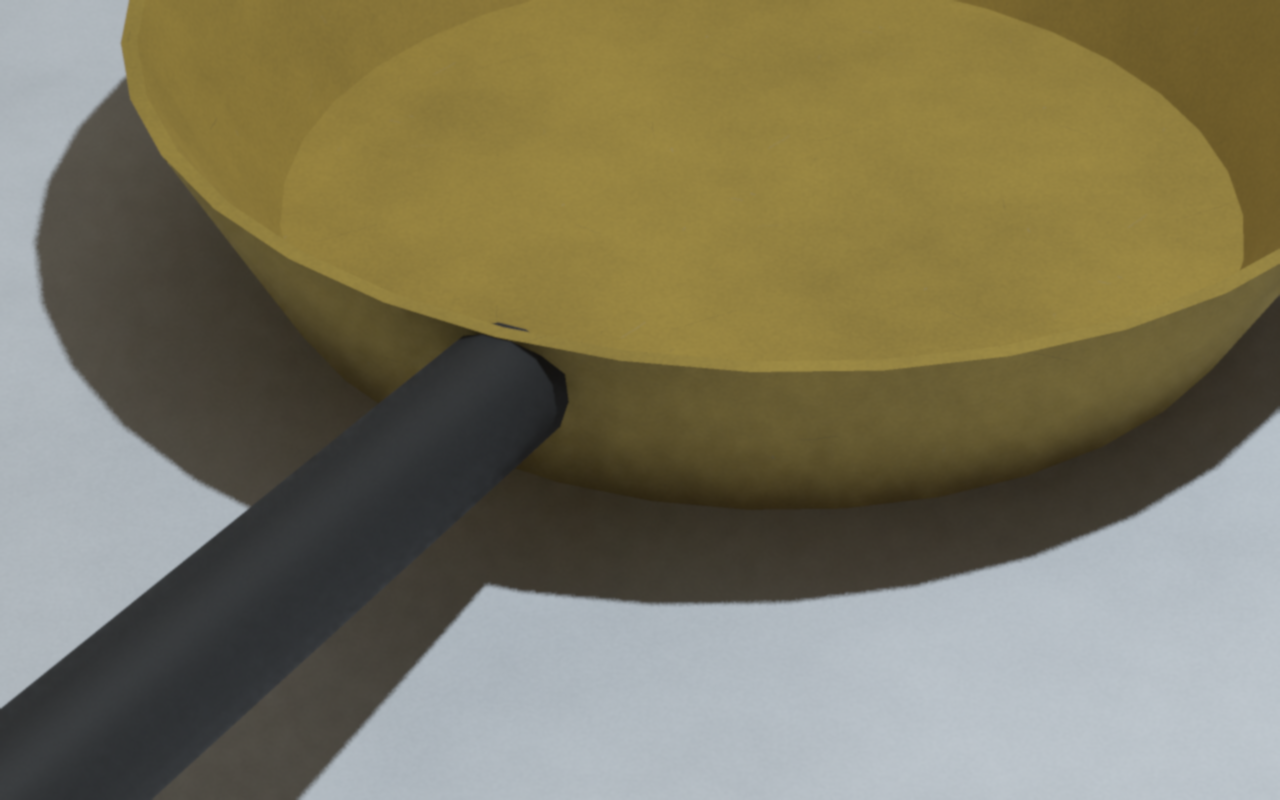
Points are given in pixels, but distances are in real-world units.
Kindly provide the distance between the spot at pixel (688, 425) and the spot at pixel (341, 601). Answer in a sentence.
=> From the spot at pixel (688, 425) to the spot at pixel (341, 601) it is 3.6 inches.
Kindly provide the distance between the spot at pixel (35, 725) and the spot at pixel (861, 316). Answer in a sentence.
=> From the spot at pixel (35, 725) to the spot at pixel (861, 316) it is 9.3 inches.
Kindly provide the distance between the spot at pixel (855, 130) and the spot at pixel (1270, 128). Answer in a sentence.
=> From the spot at pixel (855, 130) to the spot at pixel (1270, 128) it is 3.2 inches.
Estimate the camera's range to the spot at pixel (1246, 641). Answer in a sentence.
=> Judging by eye, the spot at pixel (1246, 641) is 21.4 inches from the camera.
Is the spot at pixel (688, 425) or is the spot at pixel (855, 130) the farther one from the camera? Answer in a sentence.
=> From the camera's viewpoint, the farther of the spot at pixel (688, 425) and the spot at pixel (855, 130) is the spot at pixel (855, 130).
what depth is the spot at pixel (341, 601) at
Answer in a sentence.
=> The depth at the spot at pixel (341, 601) is 18.6 inches.
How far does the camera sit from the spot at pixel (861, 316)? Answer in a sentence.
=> Judging by eye, the spot at pixel (861, 316) is 24.2 inches from the camera.
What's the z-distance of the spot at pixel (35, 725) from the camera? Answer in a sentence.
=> The picture puts the spot at pixel (35, 725) at a depth of 16.4 inches.
